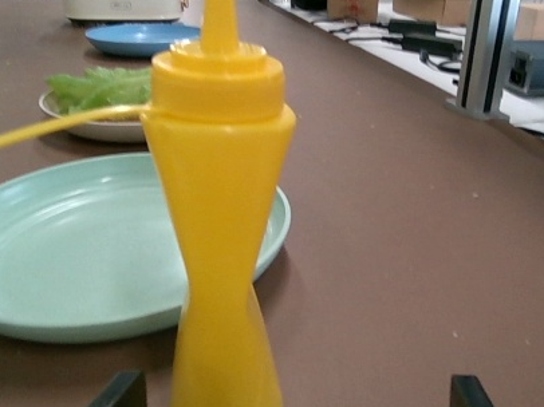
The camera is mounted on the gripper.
Relative to where the hand is now, is the yellow squeeze bottle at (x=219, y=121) left or right?
Left
What's the move from fingertips to the mint-green plate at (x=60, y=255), per gripper axis? No need to be exact.
0.15 metres left, 0.01 metres up and 0.14 metres forward
How far into the scene is the yellow squeeze bottle, counting from the camera? No need to be exact.
0.14 metres
Gripper frame: the yellow squeeze bottle's up/down offset from the tool axis? No need to be exact.
0.08 metres up
